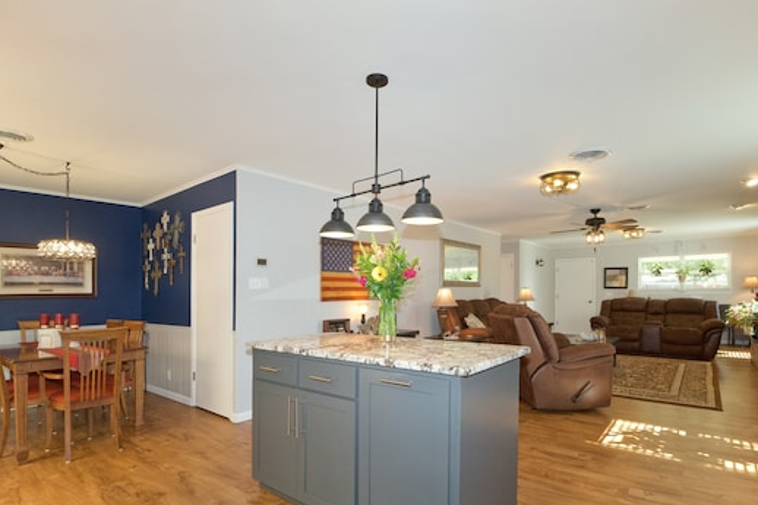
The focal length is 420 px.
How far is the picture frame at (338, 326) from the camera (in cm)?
468.9
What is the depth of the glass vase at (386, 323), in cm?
251.0
